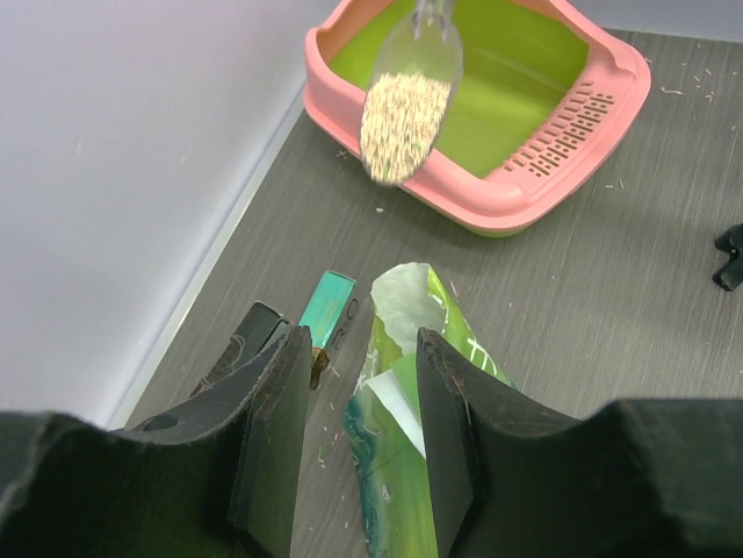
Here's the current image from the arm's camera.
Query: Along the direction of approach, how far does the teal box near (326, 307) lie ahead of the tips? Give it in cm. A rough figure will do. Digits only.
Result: 22
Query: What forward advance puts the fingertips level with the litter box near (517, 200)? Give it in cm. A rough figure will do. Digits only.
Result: 26
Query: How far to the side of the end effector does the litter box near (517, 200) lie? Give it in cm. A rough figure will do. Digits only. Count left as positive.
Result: -15
